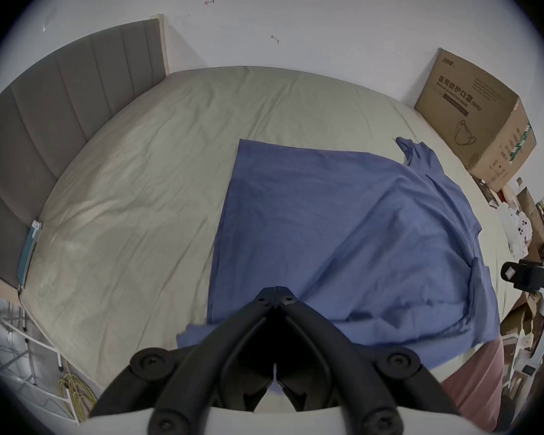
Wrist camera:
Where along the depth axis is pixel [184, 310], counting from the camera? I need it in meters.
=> 0.163 meters.
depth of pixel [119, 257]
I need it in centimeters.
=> 18.2 centimeters.
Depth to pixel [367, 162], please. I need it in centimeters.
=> 31.3 centimeters.
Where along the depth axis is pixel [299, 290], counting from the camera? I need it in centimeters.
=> 18.7 centimeters.
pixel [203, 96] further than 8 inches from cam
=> Yes.
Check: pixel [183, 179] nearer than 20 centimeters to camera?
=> No.
